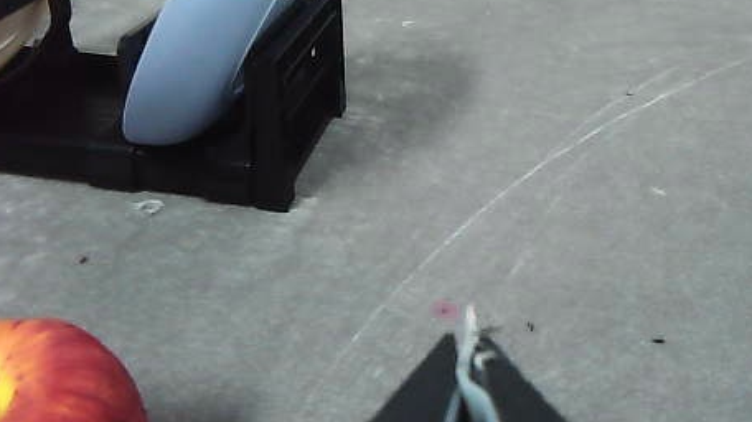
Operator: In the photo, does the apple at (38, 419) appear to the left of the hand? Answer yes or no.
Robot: Yes
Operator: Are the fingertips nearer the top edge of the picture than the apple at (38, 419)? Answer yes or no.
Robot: Yes
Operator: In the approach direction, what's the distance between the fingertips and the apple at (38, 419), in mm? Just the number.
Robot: 34
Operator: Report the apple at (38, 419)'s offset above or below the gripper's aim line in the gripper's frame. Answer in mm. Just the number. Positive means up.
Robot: -39
